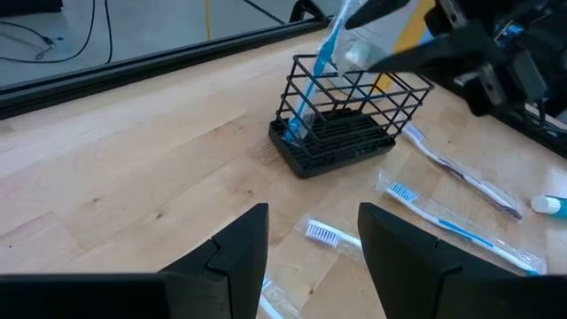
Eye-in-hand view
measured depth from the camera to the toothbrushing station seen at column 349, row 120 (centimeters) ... 35.3
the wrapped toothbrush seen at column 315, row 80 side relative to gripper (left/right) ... right
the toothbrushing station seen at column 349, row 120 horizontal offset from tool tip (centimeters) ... right: 6.7
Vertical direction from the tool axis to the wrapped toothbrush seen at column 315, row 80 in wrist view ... up
